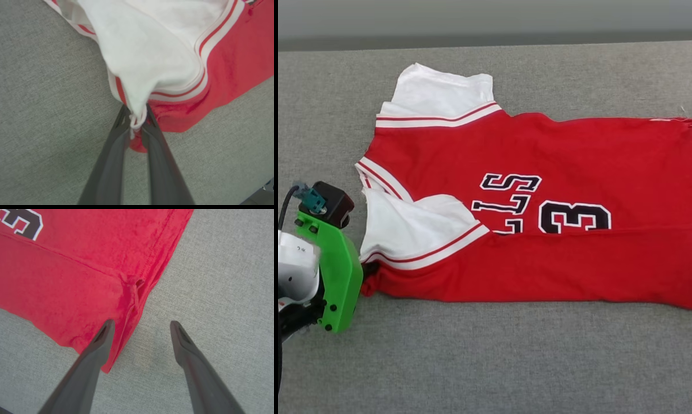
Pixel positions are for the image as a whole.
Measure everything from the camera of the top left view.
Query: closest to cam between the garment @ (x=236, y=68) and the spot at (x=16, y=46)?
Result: the spot at (x=16, y=46)
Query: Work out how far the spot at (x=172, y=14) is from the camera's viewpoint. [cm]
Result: 11.7 cm
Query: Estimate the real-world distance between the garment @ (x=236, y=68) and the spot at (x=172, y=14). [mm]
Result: 80 mm
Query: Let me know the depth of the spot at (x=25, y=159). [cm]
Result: 11.1 cm
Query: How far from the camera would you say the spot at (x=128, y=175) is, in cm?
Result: 12.9 cm
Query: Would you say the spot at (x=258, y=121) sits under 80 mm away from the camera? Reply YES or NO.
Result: NO
